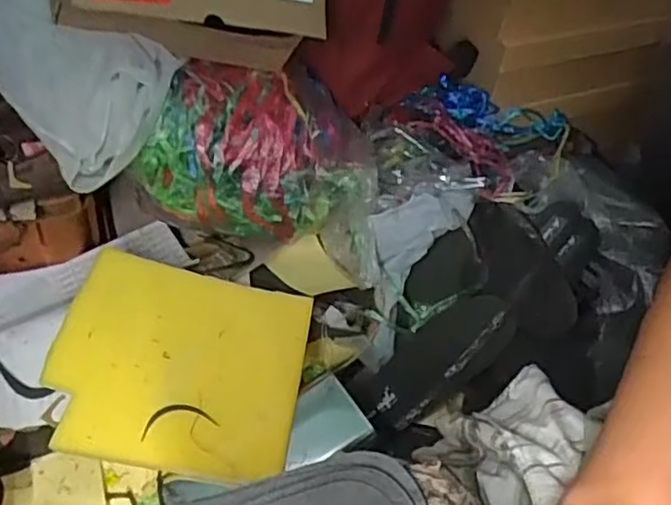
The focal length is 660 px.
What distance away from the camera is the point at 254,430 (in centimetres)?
71.6

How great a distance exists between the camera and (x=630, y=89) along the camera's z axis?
3.154 ft

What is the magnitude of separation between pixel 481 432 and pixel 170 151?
0.485 meters

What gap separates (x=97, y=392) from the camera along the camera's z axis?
2.356ft

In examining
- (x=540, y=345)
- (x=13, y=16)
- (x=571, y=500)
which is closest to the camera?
(x=571, y=500)

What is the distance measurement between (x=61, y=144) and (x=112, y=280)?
6.53 inches

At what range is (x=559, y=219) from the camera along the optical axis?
36.59 inches

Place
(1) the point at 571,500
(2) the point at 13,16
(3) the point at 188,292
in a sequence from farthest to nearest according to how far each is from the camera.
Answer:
(3) the point at 188,292 > (2) the point at 13,16 > (1) the point at 571,500

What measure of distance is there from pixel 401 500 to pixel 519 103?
2.333ft

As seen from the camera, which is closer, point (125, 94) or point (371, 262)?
point (125, 94)

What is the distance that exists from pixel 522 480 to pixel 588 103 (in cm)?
74.7

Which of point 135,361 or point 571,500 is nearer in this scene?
point 571,500

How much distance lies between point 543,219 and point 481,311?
0.183m

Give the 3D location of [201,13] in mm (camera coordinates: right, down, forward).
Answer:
(-129, -231, 633)

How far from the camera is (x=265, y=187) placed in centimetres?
78.0

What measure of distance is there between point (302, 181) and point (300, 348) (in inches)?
7.93

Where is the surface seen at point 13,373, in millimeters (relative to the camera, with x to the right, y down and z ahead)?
(-394, 148, 801)

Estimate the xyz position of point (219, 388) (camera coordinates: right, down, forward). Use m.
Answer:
(-0.129, 0.151, 0.730)

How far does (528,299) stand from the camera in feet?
2.846

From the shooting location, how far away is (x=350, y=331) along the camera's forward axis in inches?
33.61

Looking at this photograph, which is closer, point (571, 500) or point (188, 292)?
point (571, 500)

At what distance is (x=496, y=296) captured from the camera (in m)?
0.862

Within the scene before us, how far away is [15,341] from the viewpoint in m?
0.813
